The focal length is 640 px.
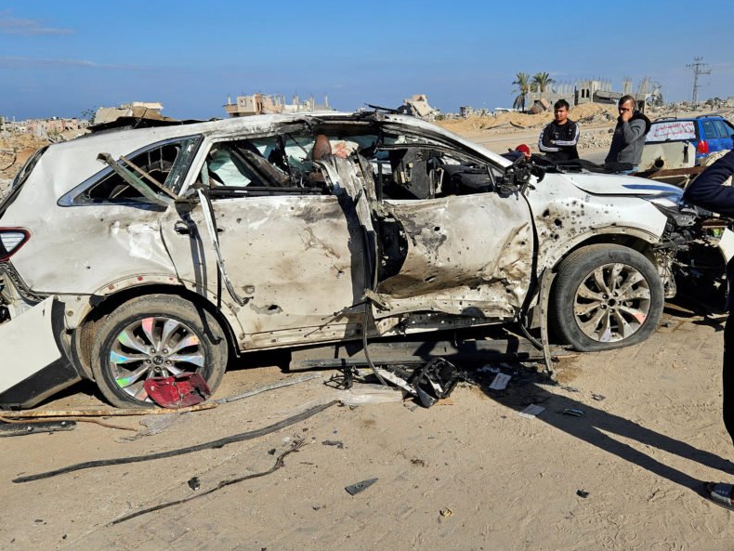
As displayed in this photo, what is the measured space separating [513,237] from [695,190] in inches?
72.9

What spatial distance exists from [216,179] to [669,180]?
5441 millimetres

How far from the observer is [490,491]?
336cm

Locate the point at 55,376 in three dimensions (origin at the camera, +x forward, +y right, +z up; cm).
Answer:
(422, -201, -65)

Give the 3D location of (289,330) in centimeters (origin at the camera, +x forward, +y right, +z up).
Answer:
(454, -54, -38)

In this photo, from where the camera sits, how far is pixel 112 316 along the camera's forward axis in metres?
4.28

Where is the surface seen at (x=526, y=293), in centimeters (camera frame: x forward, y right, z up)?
(474, 119, -13)

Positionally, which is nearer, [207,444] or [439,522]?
[439,522]

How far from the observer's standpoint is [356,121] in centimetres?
470

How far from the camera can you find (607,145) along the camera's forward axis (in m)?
27.0

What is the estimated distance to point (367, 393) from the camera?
14.7 feet

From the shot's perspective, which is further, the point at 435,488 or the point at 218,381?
the point at 218,381

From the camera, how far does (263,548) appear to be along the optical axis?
302 centimetres

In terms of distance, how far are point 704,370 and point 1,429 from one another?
489cm

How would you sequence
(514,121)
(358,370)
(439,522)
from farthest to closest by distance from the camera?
(514,121) > (358,370) > (439,522)

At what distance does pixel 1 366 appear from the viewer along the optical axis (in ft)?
13.6

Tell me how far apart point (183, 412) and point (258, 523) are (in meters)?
1.44

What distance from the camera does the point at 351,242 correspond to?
172 inches

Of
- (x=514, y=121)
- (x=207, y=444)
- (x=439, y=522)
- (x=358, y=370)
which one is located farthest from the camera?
(x=514, y=121)

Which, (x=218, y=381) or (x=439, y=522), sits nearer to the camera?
(x=439, y=522)

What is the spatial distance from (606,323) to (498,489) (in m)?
2.07

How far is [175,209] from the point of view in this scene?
14.0 feet

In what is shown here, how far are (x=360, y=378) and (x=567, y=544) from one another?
2087 millimetres
